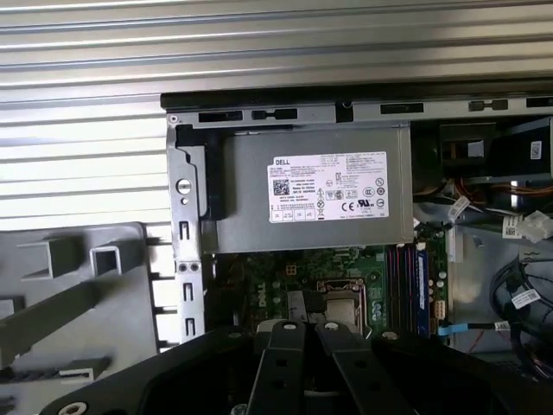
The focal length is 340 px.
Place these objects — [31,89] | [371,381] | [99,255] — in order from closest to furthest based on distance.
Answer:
[371,381] → [99,255] → [31,89]

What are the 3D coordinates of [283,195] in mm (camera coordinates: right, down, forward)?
(4, -10, 223)

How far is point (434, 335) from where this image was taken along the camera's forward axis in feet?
1.17

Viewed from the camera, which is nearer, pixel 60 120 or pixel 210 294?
pixel 210 294

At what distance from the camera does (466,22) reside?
35.8cm

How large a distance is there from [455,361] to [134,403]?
3.33 inches

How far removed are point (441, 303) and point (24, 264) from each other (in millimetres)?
457

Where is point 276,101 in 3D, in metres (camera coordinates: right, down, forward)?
(-0.001, -0.067, 0.209)

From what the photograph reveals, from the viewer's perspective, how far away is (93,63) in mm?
366

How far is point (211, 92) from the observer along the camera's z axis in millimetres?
209

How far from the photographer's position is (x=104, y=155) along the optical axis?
37.3 cm

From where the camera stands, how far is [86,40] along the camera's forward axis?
0.36 m

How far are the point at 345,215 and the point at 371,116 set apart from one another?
65mm

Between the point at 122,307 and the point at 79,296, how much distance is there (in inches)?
1.77

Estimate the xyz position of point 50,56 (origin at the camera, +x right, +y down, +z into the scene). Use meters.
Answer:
(-0.246, -0.167, 0.366)

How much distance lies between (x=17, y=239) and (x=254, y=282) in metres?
0.27

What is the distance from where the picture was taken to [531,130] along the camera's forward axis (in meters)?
0.24

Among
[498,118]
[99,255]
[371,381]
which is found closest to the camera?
[371,381]

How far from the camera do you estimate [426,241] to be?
0.37m

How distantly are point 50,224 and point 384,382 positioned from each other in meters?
0.41

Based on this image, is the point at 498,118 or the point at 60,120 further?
the point at 60,120

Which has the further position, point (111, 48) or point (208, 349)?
point (111, 48)

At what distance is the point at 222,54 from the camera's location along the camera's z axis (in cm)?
36.4
